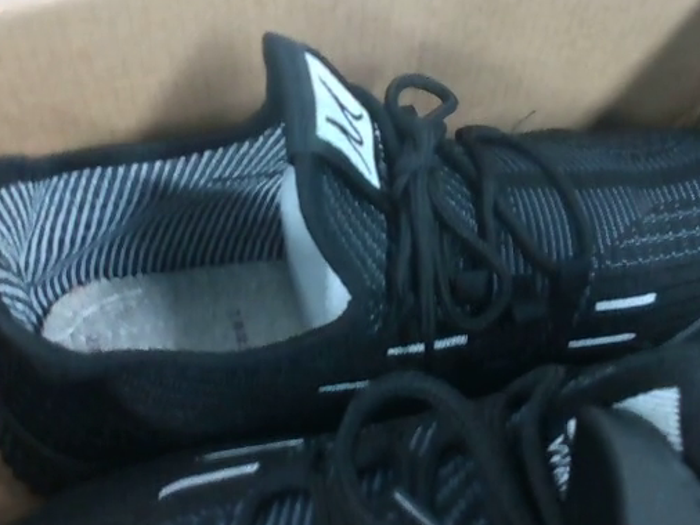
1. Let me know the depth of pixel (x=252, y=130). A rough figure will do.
I'd say 0.22 m.
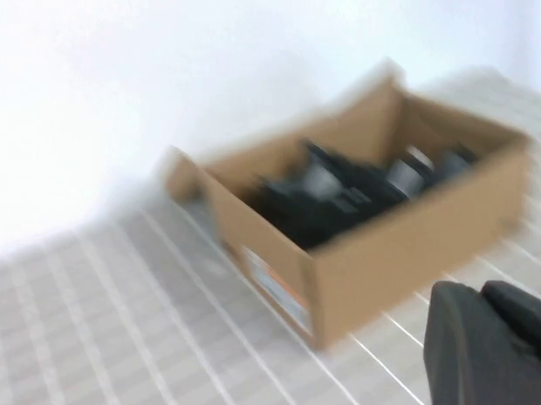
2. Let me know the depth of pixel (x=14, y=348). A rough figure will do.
I'd say 0.60 m.
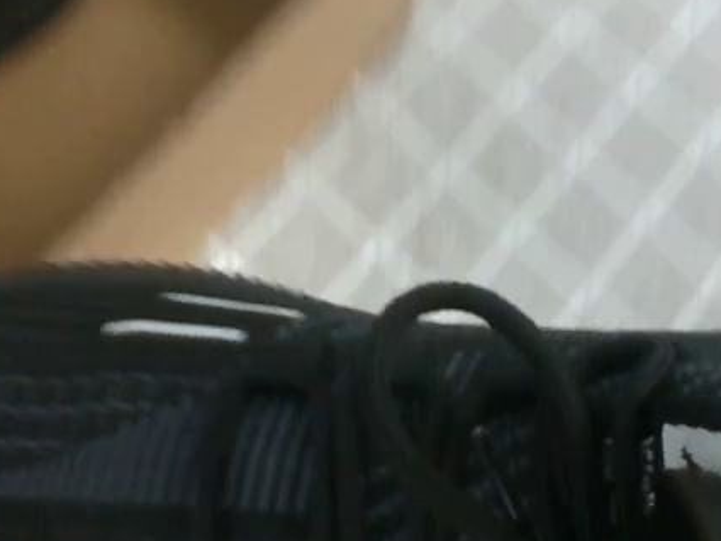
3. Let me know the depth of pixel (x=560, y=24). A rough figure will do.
I'd say 0.47 m.
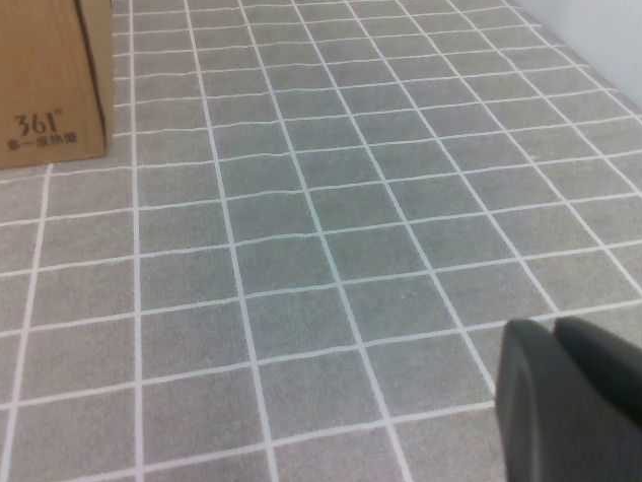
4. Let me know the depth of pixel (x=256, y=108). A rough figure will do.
I'd say 0.50 m.
